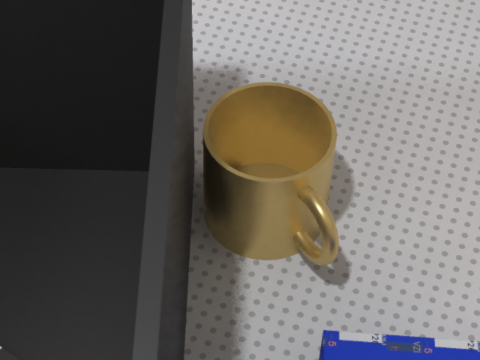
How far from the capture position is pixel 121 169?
745mm

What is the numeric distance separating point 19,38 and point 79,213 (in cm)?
13.1

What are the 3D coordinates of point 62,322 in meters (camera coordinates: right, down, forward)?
(-0.109, 0.088, 0.669)

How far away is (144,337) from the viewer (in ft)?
1.360

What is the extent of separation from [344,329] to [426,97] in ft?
0.694

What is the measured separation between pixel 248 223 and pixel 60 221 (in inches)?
5.12

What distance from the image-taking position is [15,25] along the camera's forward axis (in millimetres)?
642

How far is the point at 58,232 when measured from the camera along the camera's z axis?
0.712m

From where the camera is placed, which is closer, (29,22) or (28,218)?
(29,22)

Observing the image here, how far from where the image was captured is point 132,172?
2.445 feet

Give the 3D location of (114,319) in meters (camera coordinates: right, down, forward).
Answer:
(-0.078, 0.086, 0.672)

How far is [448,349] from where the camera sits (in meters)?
0.625

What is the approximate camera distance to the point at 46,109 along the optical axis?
69.9cm

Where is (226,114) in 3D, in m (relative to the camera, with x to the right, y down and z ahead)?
(-0.008, -0.042, 0.698)

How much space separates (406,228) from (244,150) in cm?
12.1

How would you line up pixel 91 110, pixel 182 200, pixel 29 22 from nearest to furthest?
pixel 182 200, pixel 29 22, pixel 91 110

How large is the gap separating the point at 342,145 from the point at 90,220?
0.609 feet

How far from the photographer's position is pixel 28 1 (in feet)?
2.061

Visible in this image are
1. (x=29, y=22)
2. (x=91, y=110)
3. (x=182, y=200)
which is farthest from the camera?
(x=91, y=110)

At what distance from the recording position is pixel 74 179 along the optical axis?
0.740m

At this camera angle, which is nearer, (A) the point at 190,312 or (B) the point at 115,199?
(A) the point at 190,312

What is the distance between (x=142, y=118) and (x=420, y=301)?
212 mm

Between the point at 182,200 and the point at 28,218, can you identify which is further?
the point at 28,218
